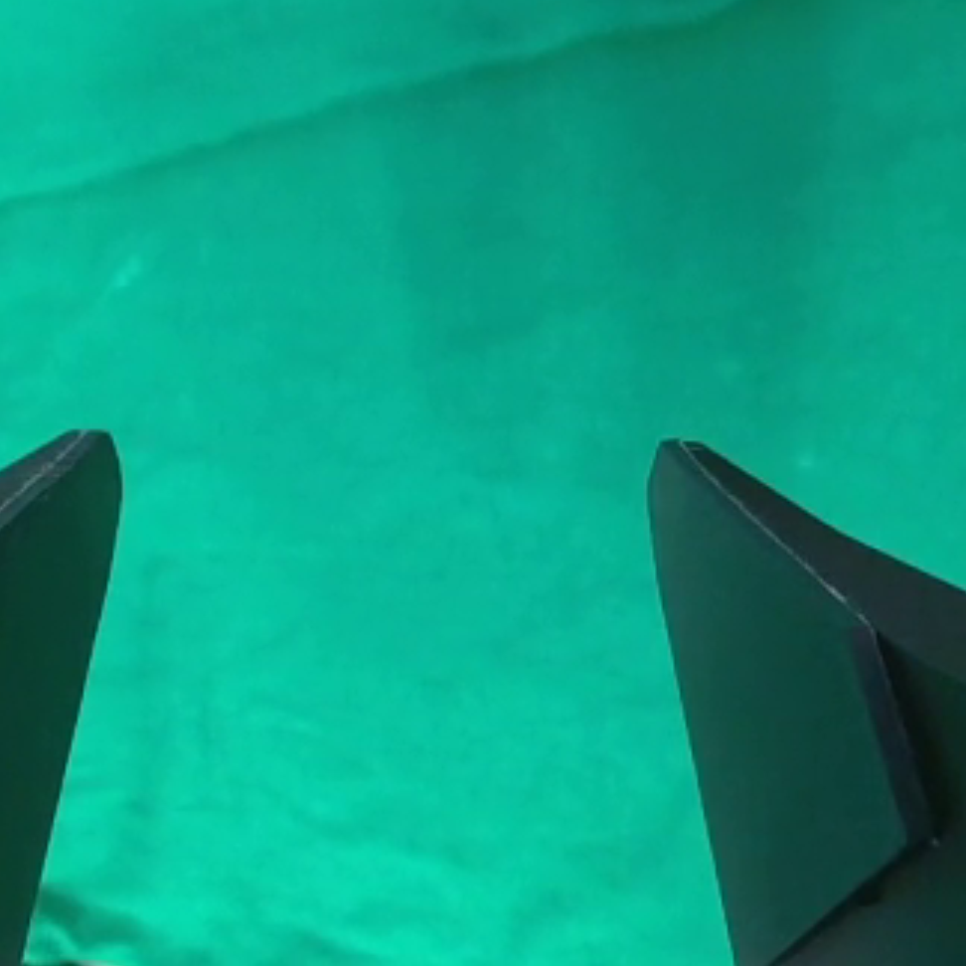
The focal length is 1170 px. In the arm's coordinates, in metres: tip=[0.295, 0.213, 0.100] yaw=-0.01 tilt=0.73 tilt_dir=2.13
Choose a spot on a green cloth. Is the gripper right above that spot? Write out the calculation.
Green cloth: pixel (409, 67)
Spot straight below the gripper: (572, 320)
Error right in the image ≈ -0.032 m
Error up in the image ≈ 0.046 m
Image right, in the arm's axes = (cos(yaw), sin(yaw)) = (cos(-0.01), sin(-0.01)) = (1.000, -0.010)
Image up, in the arm's axes = (-sin(yaw), cos(yaw)) = (0.010, 1.000)
Move = error right × image right + error up × image up = -0.032 × (1.000, -0.010) + 0.046 × (0.010, 1.000) = (-0.032, 0.046) m
Goal = tip + move = (0.295, 0.213) + (-0.032, 0.046) = (0.263, 0.259) m
Distance to move = √((-0.032)² + 0.046²) = 0.056 m
Lined up (within 0.02 m)? 0.056 ≥ 0.02, so no
